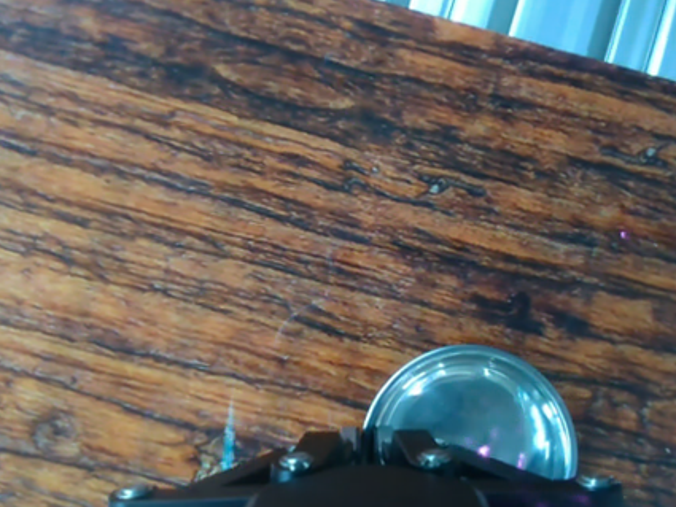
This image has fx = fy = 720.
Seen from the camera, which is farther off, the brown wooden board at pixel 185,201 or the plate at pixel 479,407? the brown wooden board
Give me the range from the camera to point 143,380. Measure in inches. 10.7 in
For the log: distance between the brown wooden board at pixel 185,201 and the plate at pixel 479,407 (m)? 0.131 m
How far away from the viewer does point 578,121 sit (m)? 0.272 m
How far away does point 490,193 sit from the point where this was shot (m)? 0.272 m
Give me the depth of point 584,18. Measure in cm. 27.4 cm
